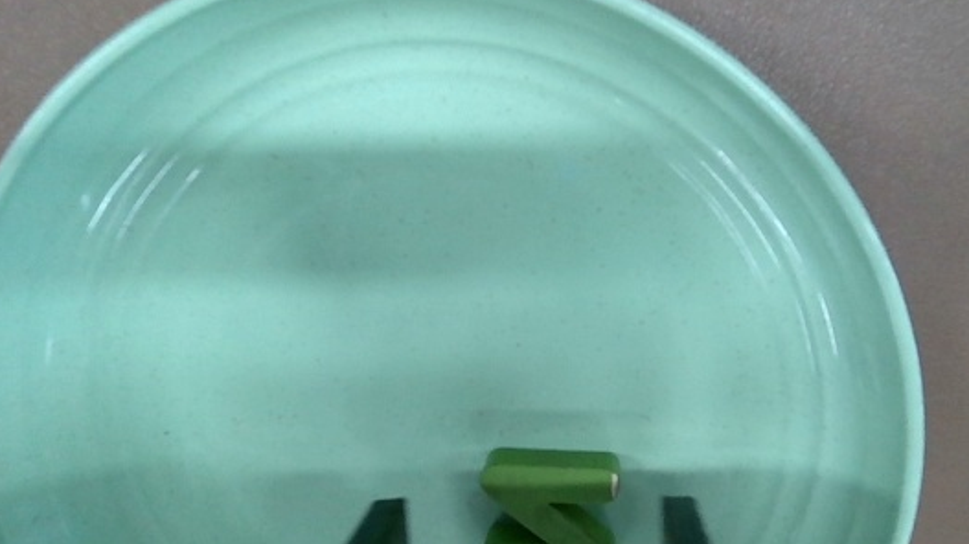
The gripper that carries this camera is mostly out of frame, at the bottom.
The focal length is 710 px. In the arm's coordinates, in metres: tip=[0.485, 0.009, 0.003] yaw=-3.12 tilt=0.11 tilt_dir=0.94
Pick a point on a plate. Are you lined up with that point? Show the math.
Plate: at (263, 287)
Where the gripper would land: (532, 530)
Gap right in the image ≈ -0.060 m
Gap up in the image ≈ 0.056 m
Image right, in the arm's axes = (cos(yaw), sin(yaw)) = (cos(-3.12), sin(-3.12)) = (-1.000, -0.022)
Image up, in the arm's axes = (-sin(yaw), cos(yaw)) = (0.022, -1.000)
Move = gap right · image right + gap up · image up = -0.060 · (-1.000, -0.022) + 0.056 · (0.022, -1.000) = (0.061, -0.055) m
Goal = tip + move = (0.485, 0.009) + (0.061, -0.055) = (0.546, -0.046) m
Length of the move = √(0.061² + (-0.055)²) = 0.082 m
Lined up (within 0.02 m)? 0.082 ≥ 0.02, so no
